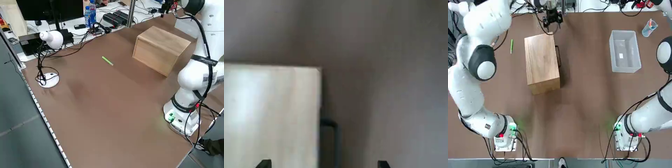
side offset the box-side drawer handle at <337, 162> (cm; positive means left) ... -0.8
